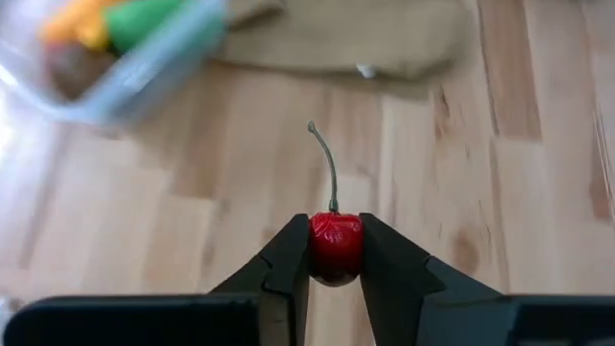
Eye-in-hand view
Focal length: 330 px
Nearer to camera: the cherry at (335, 244), or the surface at (557, 147)?
A: the surface at (557, 147)
B: the cherry at (335, 244)

B

How far away from the viewer does the surface at (86, 78) sit?
A: 25.0 cm
B: 43.0 cm
C: 14.6 cm
D: 8.5 cm

A

How distant is the cherry at (335, 244) from the surface at (86, 78)?
A: 12.0 cm
B: 25.6 cm

B

Distance to the surface at (124, 128) exceeds distance to the surface at (446, 239) by how much?
A: 4.0 cm
B: 1.9 cm
C: 8.3 cm
D: 0.9 cm

A

